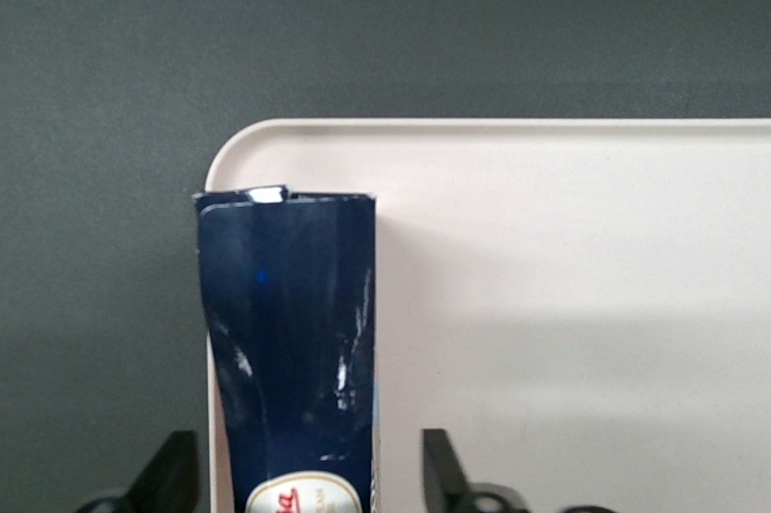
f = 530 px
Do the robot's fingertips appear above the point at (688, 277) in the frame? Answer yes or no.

No.

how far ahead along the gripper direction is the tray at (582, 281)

36 mm more.

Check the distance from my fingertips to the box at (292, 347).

I'd put it at 47 mm.

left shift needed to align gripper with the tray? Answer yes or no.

No.

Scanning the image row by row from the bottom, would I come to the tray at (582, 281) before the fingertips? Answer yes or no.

No.

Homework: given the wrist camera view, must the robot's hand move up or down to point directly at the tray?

Up in the wrist-cam view.

